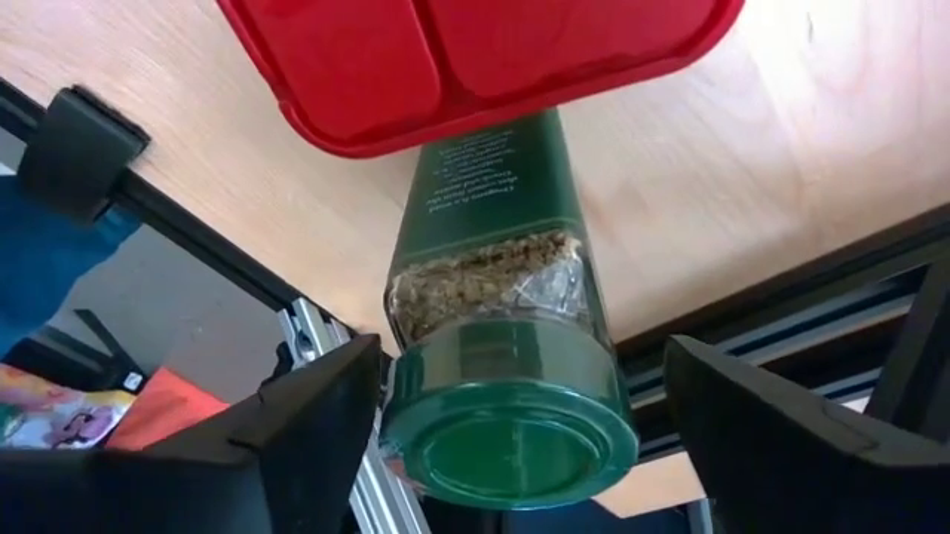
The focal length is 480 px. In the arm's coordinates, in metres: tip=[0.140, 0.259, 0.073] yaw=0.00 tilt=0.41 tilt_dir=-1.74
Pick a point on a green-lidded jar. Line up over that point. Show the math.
Green-lidded jar: pixel (509, 436)
Spot straight below the gripper: (523, 352)
Gap right in the picture: about -0.003 m
Gap up in the picture: about 0.014 m (measured parallel to the ground, though from here the point appears below the landing spot)
Picture right, in the arm's axes = (cos(yaw), sin(yaw)) = (cos(0.00), sin(0.00)) = (1.000, 0.000)
Picture up, in the arm's axes = (-sin(yaw), cos(yaw)) = (0.000, 1.000)
Move = gap right * picture right + gap up * picture up = -0.003 * (1.000, 0.000) + 0.014 * (0.000, 1.000) = (-0.003, 0.014) m
Goal = tip + move = (0.140, 0.259) + (-0.003, 0.014) = (0.137, 0.273) m
Distance to move = sqrt((-0.003)^2 + 0.014^2) = 0.014 m
Lined up before the move (within 0.02 m)? 0.014 < 0.02, so yes
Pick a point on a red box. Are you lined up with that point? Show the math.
Red box: pixel (394, 73)
Spot straight below the gripper: (523, 352)
Gap right in the picture: about -0.022 m
Gap up in the picture: about 0.063 m
Picture right, in the arm's axes = (cos(yaw), sin(yaw)) = (cos(0.00), sin(0.00)) = (1.000, 0.000)
Picture up, in the arm's axes = (-sin(yaw), cos(yaw)) = (0.000, 1.000)
Move = gap right * picture right + gap up * picture up = -0.022 * (1.000, 0.000) + 0.063 * (0.000, 1.000) = (-0.022, 0.063) m
Goal = tip + move = (0.140, 0.259) + (-0.022, 0.063) = (0.118, 0.322) m
Distance to move = sqrt((-0.022)^2 + 0.063^2) = 0.067 m
Lined up (within 0.02 m)? 0.067 >= 0.02, so no
